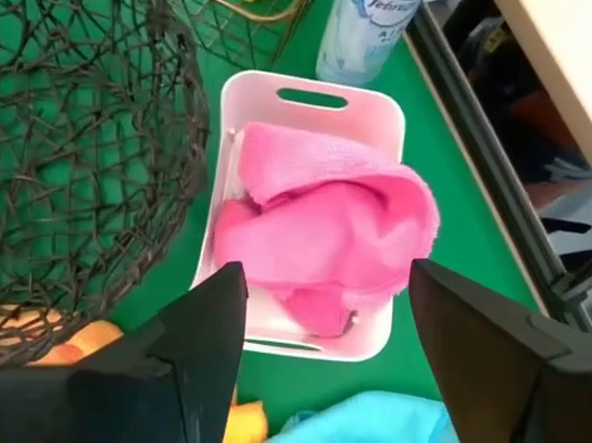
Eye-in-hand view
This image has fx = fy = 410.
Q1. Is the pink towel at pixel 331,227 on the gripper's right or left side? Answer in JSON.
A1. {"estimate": "right"}

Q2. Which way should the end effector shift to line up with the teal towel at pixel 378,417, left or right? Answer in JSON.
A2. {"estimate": "right"}

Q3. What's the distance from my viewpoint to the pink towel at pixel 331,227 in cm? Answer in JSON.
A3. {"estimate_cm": 29.5}

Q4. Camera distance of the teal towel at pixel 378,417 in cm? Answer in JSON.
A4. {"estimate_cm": 32.8}

